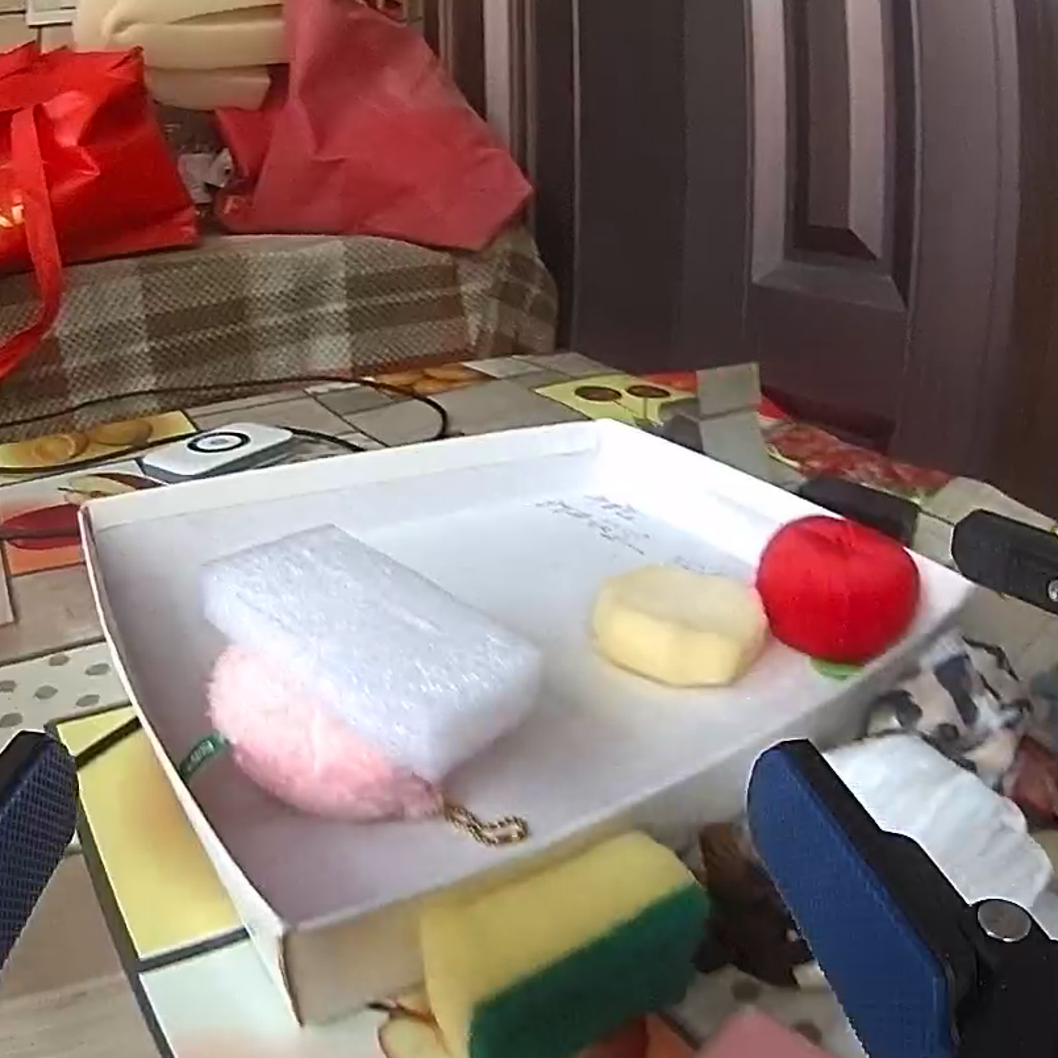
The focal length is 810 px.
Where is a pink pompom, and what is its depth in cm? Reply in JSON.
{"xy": [290, 738], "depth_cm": 20.5}
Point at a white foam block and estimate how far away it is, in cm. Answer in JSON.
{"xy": [369, 644], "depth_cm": 19.7}
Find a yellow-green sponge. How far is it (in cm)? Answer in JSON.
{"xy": [573, 959], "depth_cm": 13.6}
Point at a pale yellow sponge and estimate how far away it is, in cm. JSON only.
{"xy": [678, 625], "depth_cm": 27.1}
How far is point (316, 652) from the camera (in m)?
0.193
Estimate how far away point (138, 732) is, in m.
0.262
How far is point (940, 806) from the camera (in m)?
0.151
